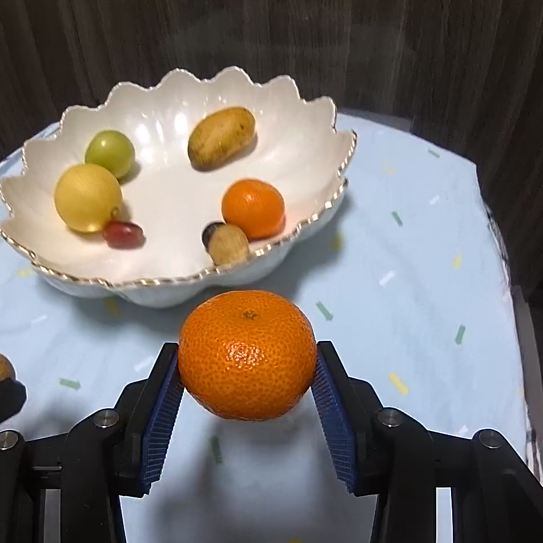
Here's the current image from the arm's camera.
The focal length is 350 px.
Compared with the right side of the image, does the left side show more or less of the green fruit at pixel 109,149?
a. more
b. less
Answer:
a
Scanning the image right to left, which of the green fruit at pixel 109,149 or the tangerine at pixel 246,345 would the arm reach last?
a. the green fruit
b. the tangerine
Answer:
a
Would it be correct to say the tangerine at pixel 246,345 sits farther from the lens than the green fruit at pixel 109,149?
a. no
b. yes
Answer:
a
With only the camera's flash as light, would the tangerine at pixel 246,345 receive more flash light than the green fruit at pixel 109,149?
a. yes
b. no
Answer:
a
